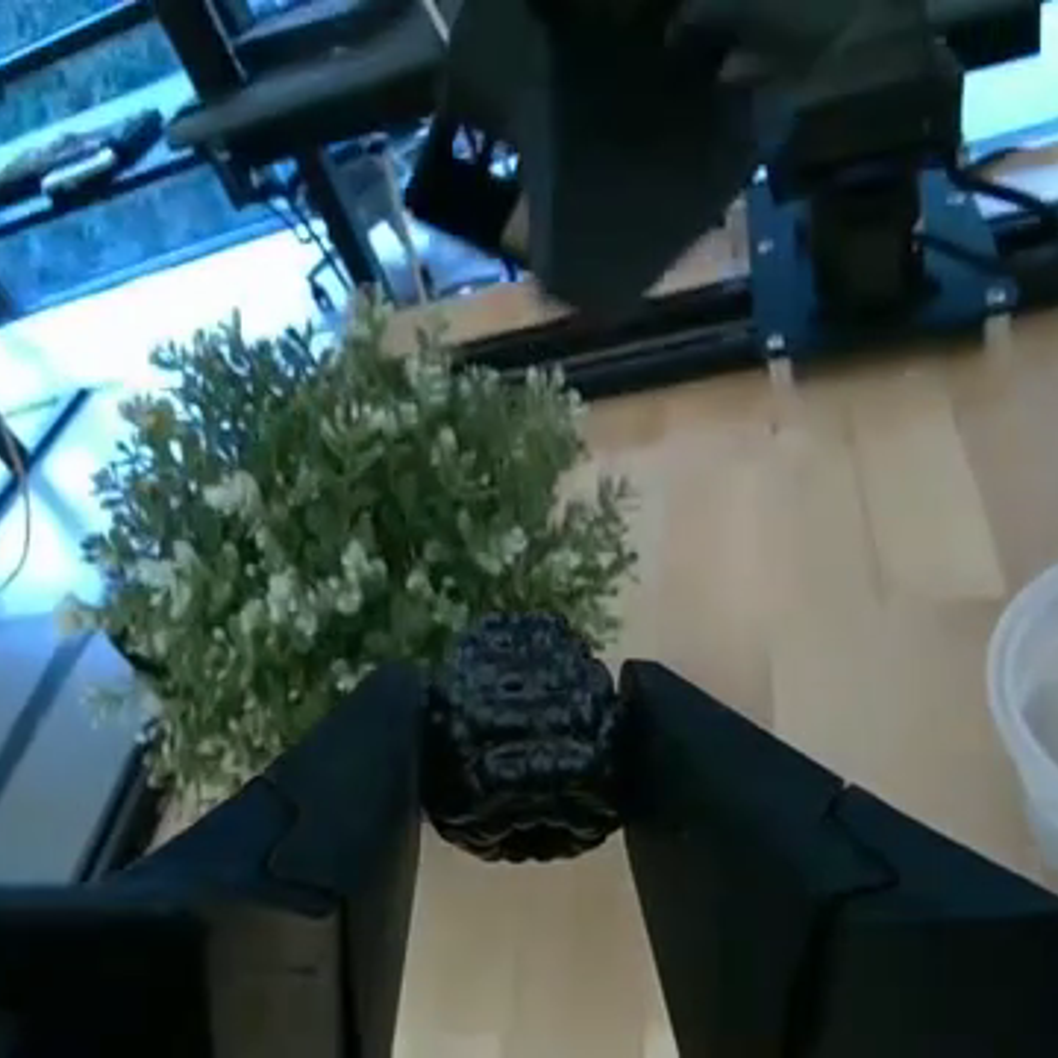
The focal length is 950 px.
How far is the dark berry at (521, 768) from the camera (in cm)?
10.0
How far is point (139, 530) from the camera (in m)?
0.276
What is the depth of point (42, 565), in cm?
247.7
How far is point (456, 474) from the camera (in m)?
0.269
